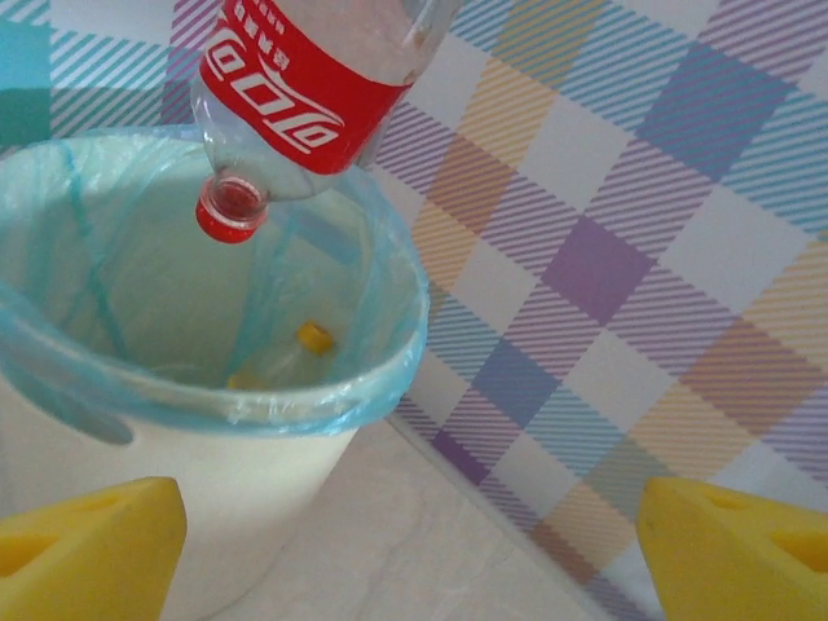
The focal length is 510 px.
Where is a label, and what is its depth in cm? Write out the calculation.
Location: (312, 106)
Edges: (213, 37), (370, 134)
Span in pixels = sqrt((370 - 213)**2 + (134 - 37)**2) = 185 px
Physical span ~ 5.9 cm
Distance = focal length * physical span / span in pixels = 510 * 5.9 / 185 = 16.3 cm
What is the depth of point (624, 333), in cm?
53.5
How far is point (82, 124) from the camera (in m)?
0.40
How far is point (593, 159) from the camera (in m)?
0.51
